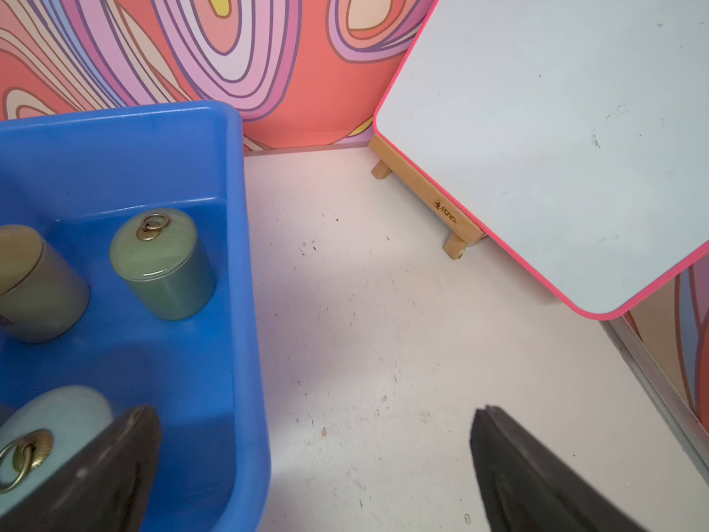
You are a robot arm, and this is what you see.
The green canister at pixel (160, 261) — how far ahead of the fingertips along the approach axis (cm)? Leave out the unit.
=> 19
How far ahead of the fingertips, along the approach axis, is the tea canister at pixel (33, 300) (cm)? Leave out the unit.
=> 18
gripper has to go left to reach the green canister at pixel (160, 261)?
=> yes
